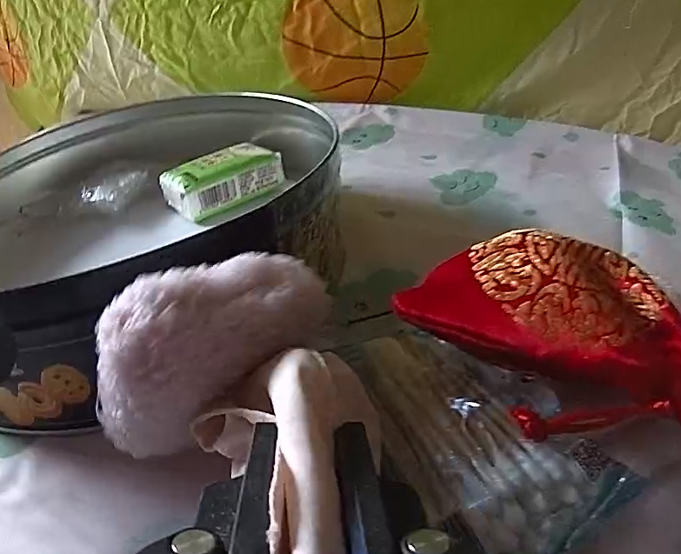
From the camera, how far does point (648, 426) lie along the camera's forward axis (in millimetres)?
156

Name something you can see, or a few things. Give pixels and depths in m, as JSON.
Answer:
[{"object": "bed sheet", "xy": [558, 163], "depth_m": 0.385}, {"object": "pale pink fluffy earmuff", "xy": [210, 350], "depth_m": 0.140}]

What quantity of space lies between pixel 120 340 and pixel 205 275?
0.102 feet

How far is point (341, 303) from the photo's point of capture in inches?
9.89

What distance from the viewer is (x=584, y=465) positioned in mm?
126

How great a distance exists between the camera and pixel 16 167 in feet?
1.11

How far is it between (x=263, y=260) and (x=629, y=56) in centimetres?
40.9

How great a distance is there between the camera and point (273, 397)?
0.12 meters

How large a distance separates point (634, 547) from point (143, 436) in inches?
6.03

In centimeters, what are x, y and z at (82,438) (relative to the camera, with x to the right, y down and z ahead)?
(-10.1, 6.3, 18.6)

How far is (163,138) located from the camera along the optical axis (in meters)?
0.38

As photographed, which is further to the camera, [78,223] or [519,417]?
[78,223]

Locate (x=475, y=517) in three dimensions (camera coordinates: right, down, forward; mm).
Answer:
(34, 58, 119)

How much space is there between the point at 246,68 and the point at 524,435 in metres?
0.50

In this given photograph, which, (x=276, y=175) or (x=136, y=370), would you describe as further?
(x=276, y=175)

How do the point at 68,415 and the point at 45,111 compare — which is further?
the point at 45,111

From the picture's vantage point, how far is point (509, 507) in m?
0.12

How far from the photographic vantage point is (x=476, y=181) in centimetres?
36.1
